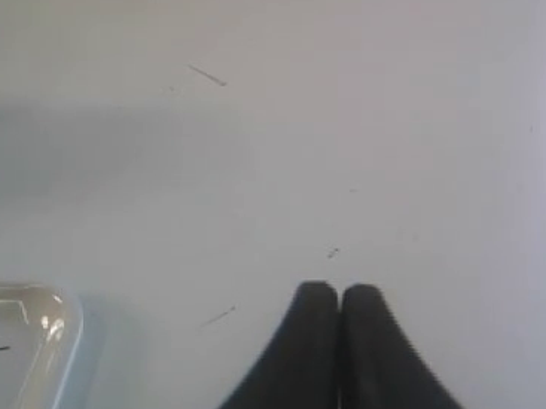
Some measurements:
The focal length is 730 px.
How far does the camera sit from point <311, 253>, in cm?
about 31.0cm
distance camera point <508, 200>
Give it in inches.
about 13.1in
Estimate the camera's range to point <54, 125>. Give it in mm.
about 393mm
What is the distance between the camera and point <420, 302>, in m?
about 0.287m
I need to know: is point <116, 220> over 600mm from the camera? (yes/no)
no
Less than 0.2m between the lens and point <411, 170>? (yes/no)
no
